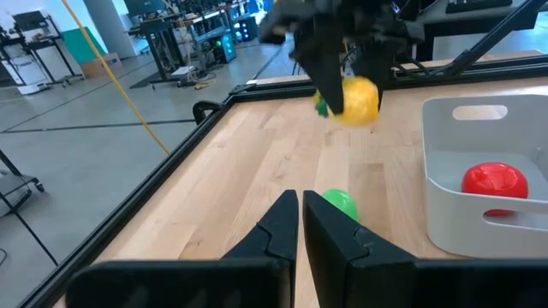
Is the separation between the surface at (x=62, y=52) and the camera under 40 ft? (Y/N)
Y
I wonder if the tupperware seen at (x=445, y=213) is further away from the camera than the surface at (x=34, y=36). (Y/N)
N
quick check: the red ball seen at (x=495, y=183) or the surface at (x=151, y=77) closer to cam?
the red ball seen at (x=495, y=183)
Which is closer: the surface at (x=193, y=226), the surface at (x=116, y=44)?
the surface at (x=193, y=226)
